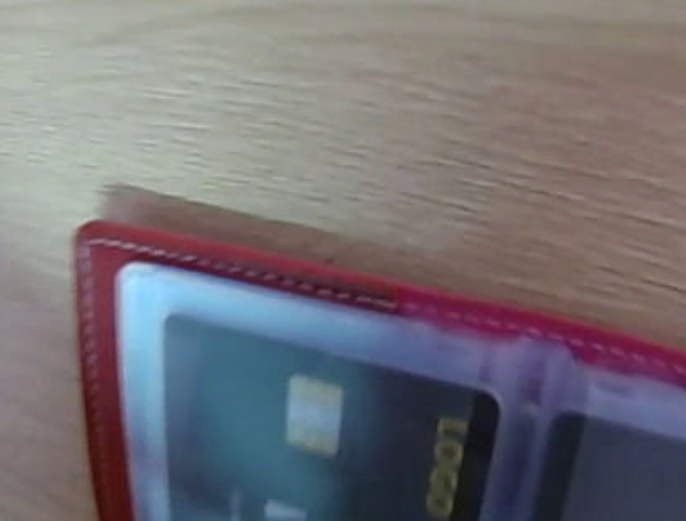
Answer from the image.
<question>What distance separates the spot at 234,324 from the camera?
[A] 2.2 inches
[B] 8.0 inches
[C] 4.2 inches
[D] 15.5 inches</question>
<answer>[C] 4.2 inches</answer>
<question>Compute the depth of the spot at 466,354 in camera coordinates.
[A] 15.2 inches
[B] 7.5 inches
[C] 3.7 inches
[D] 30.9 inches</question>
<answer>[C] 3.7 inches</answer>
<question>What distance separates the spot at 484,239 from the spot at 458,378?</question>
<answer>0.7 inches</answer>
<question>Less than 8 inches between the lens and the spot at 484,239?
[A] No
[B] Yes</question>
<answer>[B] Yes</answer>
